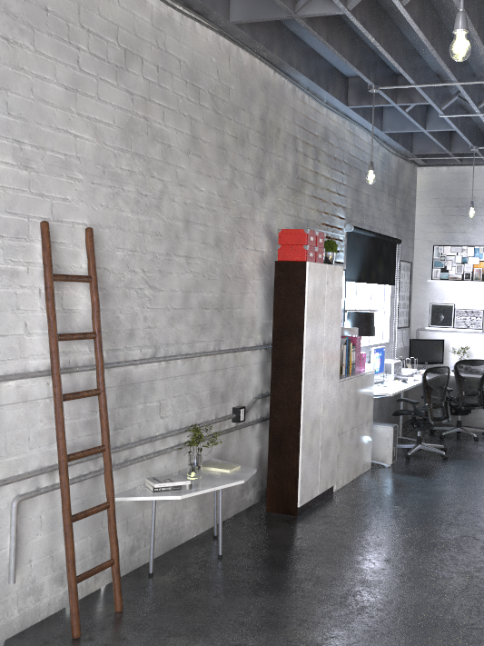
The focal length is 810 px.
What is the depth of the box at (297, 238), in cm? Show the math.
Opposite edges: (278, 236), (316, 238)
Actual size ≈ 30.8 cm
Apparent size = √((316 − 278)² + (238 − 236)²) = 38 px
Distance = focal length × actual size / apparent size = 810 × 30.8 / 38 = 656.5 cm
